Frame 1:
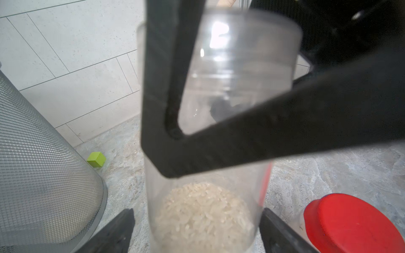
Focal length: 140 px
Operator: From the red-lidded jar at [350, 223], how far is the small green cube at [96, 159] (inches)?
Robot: 19.8 inches
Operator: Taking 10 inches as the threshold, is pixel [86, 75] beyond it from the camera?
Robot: yep
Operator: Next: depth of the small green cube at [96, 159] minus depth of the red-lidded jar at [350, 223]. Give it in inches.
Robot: 9.8 inches
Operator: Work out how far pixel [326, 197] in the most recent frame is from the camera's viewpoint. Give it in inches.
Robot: 6.5 inches
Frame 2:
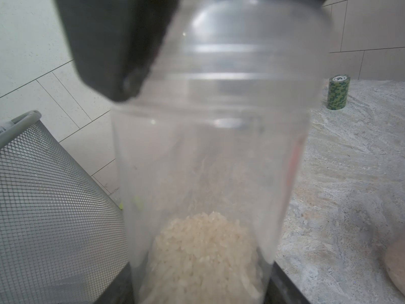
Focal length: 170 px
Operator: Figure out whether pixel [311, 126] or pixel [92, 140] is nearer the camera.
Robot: pixel [311, 126]
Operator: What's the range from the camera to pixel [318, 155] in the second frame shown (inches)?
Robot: 14.0 inches
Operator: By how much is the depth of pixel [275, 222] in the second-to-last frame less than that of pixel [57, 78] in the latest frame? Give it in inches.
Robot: 13.4 inches
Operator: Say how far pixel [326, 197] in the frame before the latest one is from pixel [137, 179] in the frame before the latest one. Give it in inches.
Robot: 14.0 inches
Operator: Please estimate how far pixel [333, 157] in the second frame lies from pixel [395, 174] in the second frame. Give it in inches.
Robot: 3.4 inches
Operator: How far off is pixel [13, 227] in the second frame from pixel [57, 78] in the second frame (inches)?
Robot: 15.2 inches
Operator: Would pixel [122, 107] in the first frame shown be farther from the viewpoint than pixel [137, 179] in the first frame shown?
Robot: yep
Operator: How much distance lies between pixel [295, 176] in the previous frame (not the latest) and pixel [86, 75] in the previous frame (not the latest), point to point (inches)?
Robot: 24.6 inches
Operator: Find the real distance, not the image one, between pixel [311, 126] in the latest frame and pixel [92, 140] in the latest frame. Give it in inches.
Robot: 23.4 inches
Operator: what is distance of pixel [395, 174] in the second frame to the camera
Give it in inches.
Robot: 10.9 inches
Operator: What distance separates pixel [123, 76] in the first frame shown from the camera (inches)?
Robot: 19.5 inches
